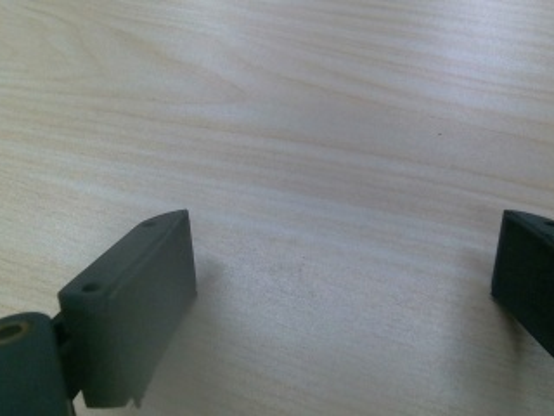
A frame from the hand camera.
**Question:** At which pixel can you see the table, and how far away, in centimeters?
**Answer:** (333, 104), 13.2 centimetres

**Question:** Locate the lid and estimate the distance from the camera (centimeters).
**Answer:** I'd need a view that shows the lid, and this one doesn't.

